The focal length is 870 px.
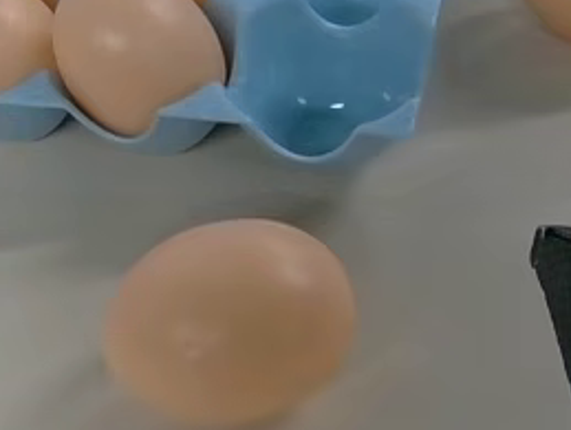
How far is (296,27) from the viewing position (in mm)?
224

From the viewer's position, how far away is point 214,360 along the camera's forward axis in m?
0.155

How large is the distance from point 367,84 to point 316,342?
0.288ft

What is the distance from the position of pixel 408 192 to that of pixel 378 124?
0.032 m

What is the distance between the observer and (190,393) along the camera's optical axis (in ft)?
0.510

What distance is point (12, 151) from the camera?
0.253 m

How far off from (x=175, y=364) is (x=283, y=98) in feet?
0.306

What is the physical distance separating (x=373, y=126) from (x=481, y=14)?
9.6cm

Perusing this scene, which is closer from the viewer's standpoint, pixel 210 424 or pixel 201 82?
pixel 210 424

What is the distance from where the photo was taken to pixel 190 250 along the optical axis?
16.2 centimetres

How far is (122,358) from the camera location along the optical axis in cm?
15.6

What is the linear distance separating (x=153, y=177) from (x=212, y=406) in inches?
3.72

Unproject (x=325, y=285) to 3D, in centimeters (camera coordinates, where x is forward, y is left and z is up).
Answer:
(15.9, -0.7, -1.3)

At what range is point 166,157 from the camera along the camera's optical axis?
0.241 metres

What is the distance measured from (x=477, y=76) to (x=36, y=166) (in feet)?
0.418

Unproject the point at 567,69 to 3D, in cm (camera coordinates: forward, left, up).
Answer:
(24.5, -7.5, 4.0)

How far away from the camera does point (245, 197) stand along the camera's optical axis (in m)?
0.226

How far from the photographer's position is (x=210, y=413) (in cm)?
15.8

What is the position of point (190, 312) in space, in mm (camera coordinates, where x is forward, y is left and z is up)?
(156, 17, -17)
